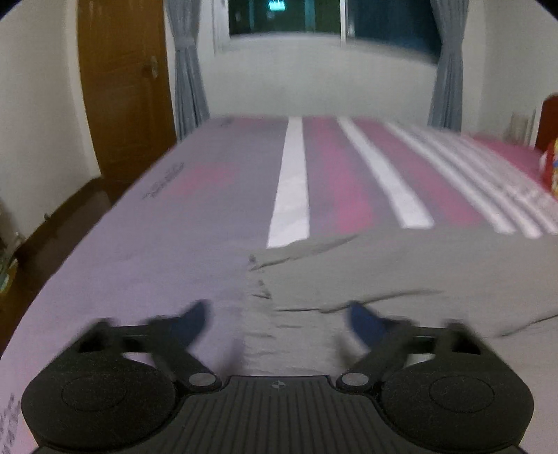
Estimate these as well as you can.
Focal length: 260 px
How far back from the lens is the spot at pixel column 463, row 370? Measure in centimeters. Approximately 5.4 cm.
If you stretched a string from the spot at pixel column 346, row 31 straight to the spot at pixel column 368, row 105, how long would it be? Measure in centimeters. Approximately 53.8 cm.
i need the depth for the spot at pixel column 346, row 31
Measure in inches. Approximately 48.2 in.
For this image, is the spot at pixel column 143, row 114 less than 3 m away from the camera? Yes.
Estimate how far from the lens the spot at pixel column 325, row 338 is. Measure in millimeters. Approximately 230 mm.
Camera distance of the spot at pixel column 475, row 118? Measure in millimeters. Approximately 1405 mm.
